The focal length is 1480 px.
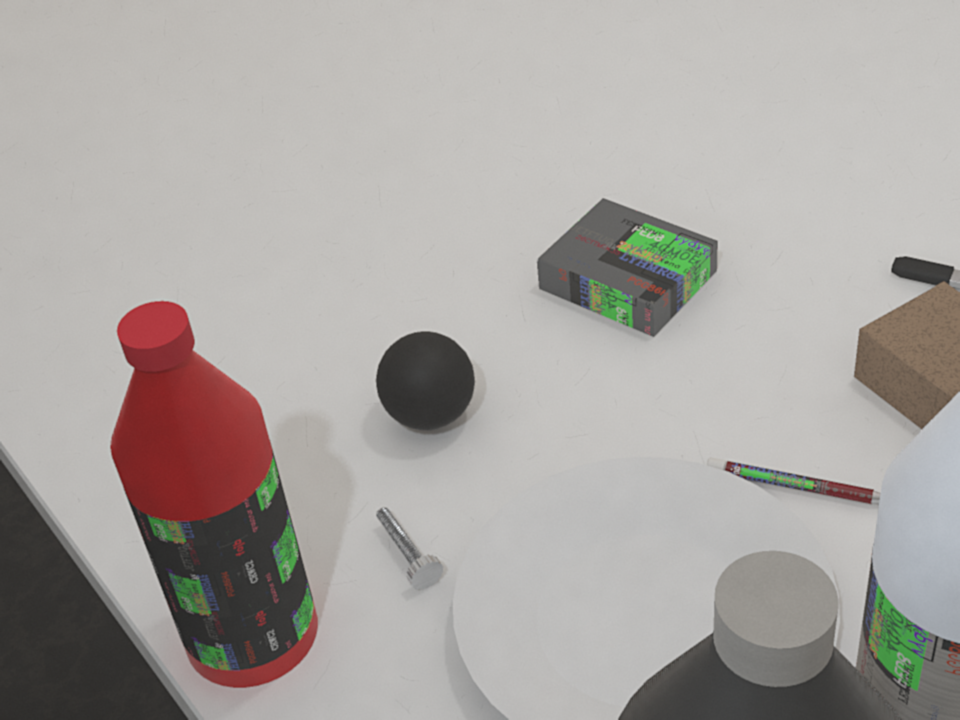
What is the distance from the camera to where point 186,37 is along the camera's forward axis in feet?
3.961

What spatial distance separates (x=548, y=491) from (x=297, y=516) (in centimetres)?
14.1

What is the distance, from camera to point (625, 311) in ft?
2.935

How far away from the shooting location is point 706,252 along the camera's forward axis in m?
0.908

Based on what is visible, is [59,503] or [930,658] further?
[59,503]

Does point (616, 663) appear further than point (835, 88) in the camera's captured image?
No

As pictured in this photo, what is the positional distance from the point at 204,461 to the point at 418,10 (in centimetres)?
66.4

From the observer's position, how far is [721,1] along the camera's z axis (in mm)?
1173

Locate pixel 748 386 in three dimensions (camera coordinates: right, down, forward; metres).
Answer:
(0.156, 0.015, 0.856)

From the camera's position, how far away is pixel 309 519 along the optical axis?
81.1 cm

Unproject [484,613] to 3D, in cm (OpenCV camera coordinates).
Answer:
(0.2, 12.6, 73.5)

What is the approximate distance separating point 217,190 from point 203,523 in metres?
0.446

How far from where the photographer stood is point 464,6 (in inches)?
47.38

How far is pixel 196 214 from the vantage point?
1027 mm

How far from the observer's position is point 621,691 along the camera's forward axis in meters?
0.708

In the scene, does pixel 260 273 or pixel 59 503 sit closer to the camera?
pixel 59 503

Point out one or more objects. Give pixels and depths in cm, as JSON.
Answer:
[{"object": "plate", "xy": [607, 580], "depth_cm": 75.7}, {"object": "box", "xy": [628, 266], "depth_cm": 90.4}]

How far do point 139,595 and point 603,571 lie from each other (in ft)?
0.807
